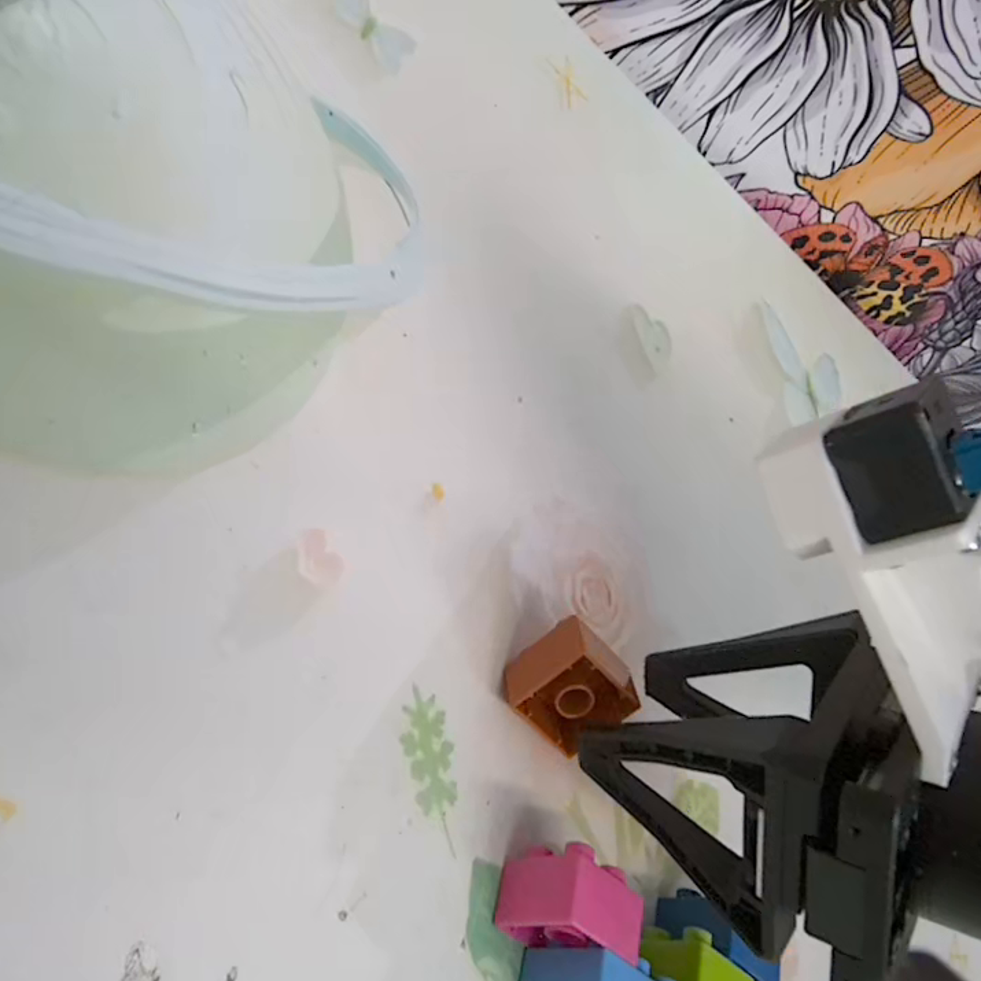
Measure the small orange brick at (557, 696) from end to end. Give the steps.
True span ≈ 3.7 cm
Opposite edges: (527, 720), (614, 653)
Span in pixels = √((614 − 527)² + (720 − 653)²) = 110 px
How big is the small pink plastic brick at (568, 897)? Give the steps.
True span ≈ 4.3 cm
Opposite edges: (500, 887), (642, 909)
Span in pixels = √((642 − 500)² + (909 − 887)²) = 144 px
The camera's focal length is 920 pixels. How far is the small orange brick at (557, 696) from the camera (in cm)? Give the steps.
Distance from the camera = focal length × true span ÷ span in pixels = 920 × 3.7 ÷ 110 = 30.9 cm
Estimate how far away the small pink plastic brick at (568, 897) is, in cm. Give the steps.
Distance from the camera = focal length × true span ÷ span in pixels = 920 × 4.3 ÷ 144 = 27.5 cm
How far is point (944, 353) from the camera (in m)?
0.784
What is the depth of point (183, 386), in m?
0.260
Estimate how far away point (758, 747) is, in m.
0.274
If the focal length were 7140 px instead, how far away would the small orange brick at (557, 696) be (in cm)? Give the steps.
Distance from the camera = focal length × true span ÷ span in pixels = 7140 × 3.7 ÷ 110 = 240.2 cm
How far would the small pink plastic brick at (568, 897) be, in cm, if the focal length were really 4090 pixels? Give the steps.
Distance from the camera = focal length × true span ÷ span in pixels = 4090 × 4.3 ÷ 144 = 122.1 cm
